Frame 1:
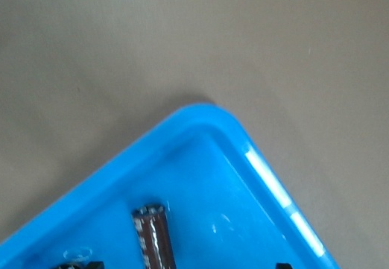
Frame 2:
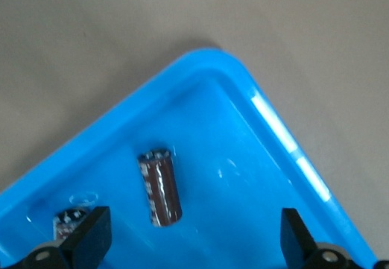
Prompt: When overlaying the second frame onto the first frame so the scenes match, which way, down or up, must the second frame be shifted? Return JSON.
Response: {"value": "down"}

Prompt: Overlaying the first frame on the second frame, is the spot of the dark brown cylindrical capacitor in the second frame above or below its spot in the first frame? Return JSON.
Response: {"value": "above"}

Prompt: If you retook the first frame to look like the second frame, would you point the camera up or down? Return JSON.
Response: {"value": "down"}

